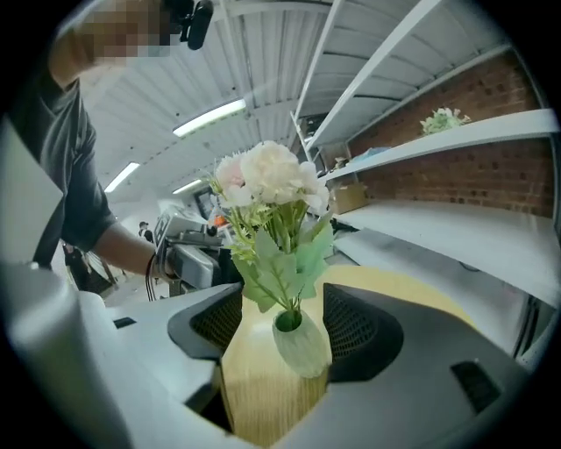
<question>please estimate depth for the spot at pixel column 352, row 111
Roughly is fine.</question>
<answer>Depth: 0.7 m.</answer>
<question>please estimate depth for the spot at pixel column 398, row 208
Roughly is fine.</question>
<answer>Depth: 0.9 m.</answer>
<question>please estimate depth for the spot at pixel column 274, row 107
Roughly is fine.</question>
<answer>Depth: 2.3 m.</answer>
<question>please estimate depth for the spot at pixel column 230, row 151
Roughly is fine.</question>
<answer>Depth: 3.7 m.</answer>
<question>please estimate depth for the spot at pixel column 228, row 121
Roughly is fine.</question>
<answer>Depth: 2.3 m.</answer>
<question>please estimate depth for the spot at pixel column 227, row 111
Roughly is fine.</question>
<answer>Depth: 1.6 m.</answer>
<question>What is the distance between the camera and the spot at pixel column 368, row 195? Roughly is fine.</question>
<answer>It's roughly 1.5 m from the lens.</answer>
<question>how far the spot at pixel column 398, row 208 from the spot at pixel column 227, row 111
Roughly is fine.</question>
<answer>About 2.4 m apart.</answer>
